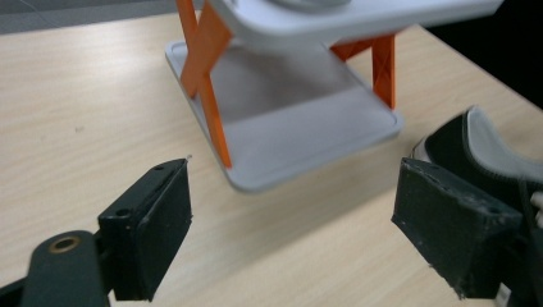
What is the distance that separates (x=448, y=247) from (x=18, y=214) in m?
0.313

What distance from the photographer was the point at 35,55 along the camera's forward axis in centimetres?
36.4

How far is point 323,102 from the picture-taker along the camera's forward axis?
1.193 feet

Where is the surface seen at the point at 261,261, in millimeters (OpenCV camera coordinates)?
(-8, 93, 239)

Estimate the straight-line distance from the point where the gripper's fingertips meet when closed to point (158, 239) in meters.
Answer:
0.058

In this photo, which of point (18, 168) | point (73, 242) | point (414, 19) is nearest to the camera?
point (73, 242)

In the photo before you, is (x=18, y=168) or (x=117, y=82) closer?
(x=18, y=168)

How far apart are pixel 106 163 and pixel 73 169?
3.0cm

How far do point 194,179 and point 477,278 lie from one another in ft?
0.823

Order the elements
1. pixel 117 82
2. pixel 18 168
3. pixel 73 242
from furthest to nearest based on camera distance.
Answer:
pixel 117 82 → pixel 18 168 → pixel 73 242

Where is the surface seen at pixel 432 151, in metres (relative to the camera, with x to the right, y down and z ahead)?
(0.171, -0.002, 0.295)

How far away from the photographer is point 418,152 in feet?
1.042

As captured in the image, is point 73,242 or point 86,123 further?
point 86,123

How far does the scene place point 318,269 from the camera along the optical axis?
239mm

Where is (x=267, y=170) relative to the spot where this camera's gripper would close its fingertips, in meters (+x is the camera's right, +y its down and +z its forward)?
(-0.014, 0.010, 0.175)

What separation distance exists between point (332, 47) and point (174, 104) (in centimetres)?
25.3

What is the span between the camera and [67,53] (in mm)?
376

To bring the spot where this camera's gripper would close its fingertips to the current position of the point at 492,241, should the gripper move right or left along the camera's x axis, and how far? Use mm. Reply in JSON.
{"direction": "right", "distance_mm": 37}

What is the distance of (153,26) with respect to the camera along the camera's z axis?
1.414 feet

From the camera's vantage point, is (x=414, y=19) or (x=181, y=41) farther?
(x=181, y=41)

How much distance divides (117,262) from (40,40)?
0.460 metres

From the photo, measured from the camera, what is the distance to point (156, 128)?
1.034 feet

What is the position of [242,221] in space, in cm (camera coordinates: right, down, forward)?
(-2.7, 6.4, 25.9)

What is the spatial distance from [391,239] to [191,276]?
0.184 metres

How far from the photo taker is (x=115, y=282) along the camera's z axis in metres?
0.068

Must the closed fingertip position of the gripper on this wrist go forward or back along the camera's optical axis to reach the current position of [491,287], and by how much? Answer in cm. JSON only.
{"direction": "back", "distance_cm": 5.2}

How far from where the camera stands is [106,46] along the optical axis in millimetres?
393
